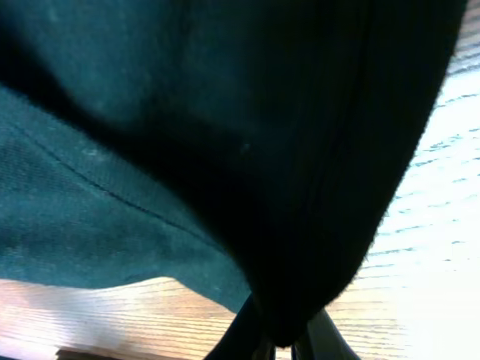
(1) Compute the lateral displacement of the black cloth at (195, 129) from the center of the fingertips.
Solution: left by 3.4 cm
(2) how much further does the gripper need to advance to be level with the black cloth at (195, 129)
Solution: 5.3 cm
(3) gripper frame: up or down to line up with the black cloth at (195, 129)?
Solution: up
